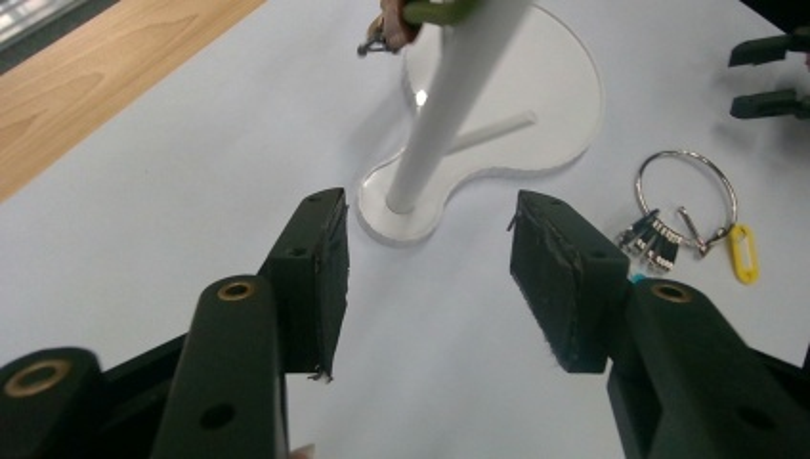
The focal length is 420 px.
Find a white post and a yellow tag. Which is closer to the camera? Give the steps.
White post: at (482, 33), depth ≈ 13.5 cm
Yellow tag: at (740, 234), depth ≈ 33.5 cm
Compare the depths: 13.5 < 33.5
Closer to the camera: white post
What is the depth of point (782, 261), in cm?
34.8
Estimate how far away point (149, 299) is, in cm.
24.5
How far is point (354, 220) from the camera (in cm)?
28.5
